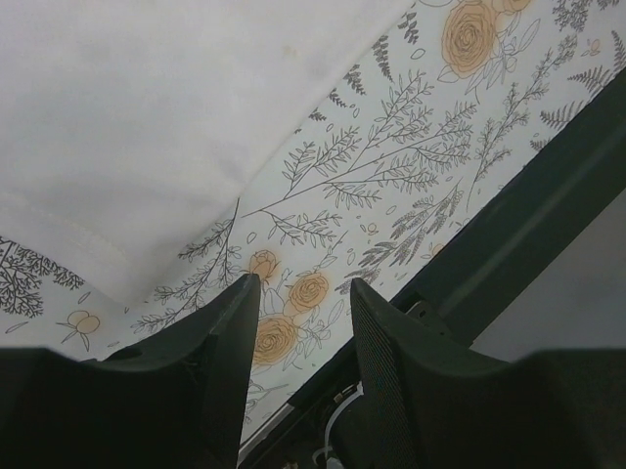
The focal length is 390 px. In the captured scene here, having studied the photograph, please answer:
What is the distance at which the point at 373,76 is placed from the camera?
0.198 meters

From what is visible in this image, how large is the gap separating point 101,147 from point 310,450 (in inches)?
10.92

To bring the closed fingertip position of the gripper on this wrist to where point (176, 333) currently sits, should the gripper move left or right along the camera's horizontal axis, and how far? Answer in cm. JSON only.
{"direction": "left", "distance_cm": 2.8}

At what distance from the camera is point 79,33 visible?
0.140 meters

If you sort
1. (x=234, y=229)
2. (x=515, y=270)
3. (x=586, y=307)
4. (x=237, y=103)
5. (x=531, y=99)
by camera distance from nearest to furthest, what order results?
(x=237, y=103), (x=234, y=229), (x=531, y=99), (x=515, y=270), (x=586, y=307)

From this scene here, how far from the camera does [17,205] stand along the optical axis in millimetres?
155

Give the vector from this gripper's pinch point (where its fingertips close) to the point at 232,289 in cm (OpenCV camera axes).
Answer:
(-2.3, -0.1, -2.4)

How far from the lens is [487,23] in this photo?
214 mm

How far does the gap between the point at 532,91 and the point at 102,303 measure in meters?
0.289

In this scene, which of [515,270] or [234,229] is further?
[515,270]

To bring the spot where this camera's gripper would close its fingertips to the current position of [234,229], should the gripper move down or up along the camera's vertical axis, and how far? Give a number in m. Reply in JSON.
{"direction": "up", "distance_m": 0.023}

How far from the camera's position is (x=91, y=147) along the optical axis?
0.157m

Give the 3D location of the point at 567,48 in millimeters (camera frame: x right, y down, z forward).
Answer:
(172, -124, 249)

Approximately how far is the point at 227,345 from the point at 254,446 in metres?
0.237

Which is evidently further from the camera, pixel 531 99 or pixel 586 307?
pixel 586 307

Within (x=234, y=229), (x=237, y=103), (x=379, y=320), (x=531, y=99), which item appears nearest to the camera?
(x=379, y=320)

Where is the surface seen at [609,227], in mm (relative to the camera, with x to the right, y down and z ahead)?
(302, -11, 376)

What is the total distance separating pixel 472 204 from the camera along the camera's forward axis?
0.898 feet

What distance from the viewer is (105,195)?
0.168 m

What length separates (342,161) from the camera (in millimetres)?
212

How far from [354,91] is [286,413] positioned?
22.9cm

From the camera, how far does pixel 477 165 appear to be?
259mm

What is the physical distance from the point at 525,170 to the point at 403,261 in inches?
4.61

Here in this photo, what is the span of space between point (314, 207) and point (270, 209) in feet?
0.086

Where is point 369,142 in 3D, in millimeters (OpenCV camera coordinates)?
(36, -54, 214)

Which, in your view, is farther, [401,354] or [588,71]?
[588,71]

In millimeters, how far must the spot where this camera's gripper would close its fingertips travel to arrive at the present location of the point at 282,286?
84
